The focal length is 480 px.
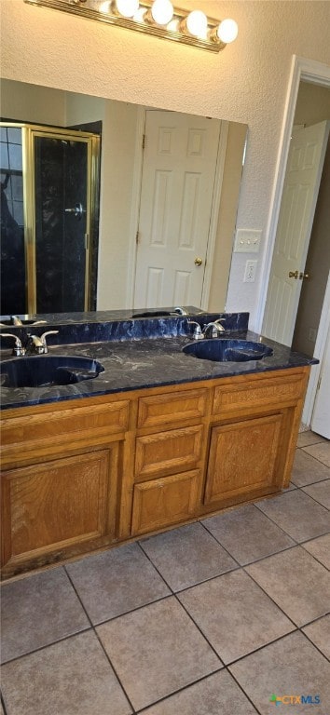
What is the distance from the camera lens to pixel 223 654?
1497 mm

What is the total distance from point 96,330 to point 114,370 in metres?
0.36

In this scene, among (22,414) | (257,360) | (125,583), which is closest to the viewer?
(22,414)

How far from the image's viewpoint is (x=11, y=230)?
6.01 feet

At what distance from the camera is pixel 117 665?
4.71 ft

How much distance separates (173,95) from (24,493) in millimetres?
1721

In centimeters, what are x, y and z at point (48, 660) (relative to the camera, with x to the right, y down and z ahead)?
(-35, 91, 143)

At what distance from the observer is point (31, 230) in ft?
6.16

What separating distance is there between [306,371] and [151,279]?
0.82 m

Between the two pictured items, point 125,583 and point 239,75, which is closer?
point 125,583

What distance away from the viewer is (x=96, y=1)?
5.80 ft

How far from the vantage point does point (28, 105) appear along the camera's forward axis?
177 cm

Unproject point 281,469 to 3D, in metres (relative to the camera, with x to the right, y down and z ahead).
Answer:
(0.57, 0.55, 2.32)

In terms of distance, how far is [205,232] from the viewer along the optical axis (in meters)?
2.32

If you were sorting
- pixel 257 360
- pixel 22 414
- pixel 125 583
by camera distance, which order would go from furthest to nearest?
pixel 257 360, pixel 125 583, pixel 22 414

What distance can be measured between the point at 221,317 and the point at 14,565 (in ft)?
4.94

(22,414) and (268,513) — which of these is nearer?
(22,414)

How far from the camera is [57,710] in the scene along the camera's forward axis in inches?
51.0

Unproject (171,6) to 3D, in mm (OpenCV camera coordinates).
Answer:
(23, -1346, 1824)

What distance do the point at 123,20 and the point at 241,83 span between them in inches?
25.2

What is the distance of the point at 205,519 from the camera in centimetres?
215

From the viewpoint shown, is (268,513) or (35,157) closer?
(35,157)

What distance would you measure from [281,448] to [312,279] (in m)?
2.11
